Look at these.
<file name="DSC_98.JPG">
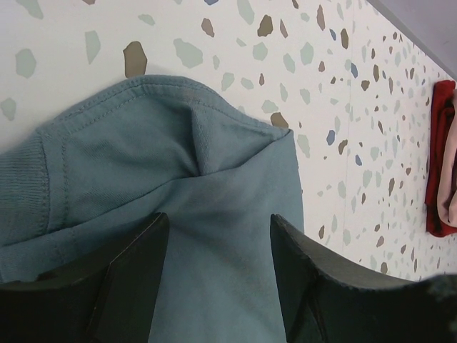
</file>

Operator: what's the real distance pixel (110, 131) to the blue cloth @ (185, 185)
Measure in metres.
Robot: 0.047
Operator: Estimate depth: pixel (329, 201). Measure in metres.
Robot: 0.259
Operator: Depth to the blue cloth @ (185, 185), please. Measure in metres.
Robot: 0.153
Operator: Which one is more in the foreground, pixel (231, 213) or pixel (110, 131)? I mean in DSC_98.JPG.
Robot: pixel (110, 131)
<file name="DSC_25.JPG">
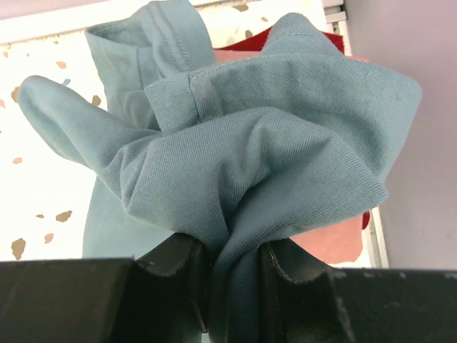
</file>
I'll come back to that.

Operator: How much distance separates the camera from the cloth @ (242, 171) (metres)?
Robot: 0.100
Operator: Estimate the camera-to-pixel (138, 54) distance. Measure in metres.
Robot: 0.182
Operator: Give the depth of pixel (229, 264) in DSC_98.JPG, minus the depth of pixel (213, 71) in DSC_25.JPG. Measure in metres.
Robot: 0.067
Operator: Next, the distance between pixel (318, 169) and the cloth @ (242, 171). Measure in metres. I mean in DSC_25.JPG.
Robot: 0.026
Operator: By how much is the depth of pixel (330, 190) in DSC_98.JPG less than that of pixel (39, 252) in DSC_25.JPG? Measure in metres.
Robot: 0.042
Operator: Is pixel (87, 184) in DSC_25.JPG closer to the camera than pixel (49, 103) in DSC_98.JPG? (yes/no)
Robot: No.
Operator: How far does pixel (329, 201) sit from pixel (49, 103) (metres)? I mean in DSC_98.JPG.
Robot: 0.227
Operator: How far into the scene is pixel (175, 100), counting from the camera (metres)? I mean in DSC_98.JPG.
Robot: 0.148
